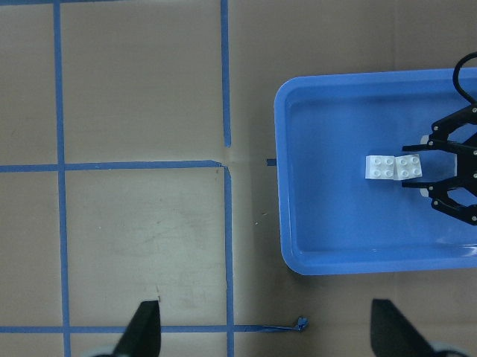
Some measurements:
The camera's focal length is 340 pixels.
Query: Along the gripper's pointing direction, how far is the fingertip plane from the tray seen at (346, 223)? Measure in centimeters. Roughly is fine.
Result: About 33 centimeters.
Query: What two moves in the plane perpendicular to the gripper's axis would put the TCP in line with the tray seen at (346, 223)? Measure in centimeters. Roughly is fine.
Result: It's 14 centimeters to the right and 4 centimeters down.
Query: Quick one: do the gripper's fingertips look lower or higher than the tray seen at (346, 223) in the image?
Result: The gripper's fingertips are lower in the image.
